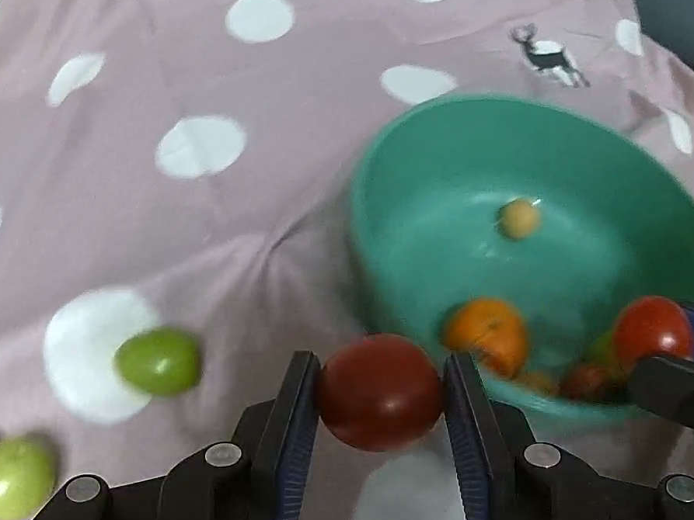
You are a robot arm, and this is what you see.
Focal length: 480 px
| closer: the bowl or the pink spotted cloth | the bowl |
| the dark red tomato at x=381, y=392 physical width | 1.1 inches |
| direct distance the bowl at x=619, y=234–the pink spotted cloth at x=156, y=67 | 15.9 inches |
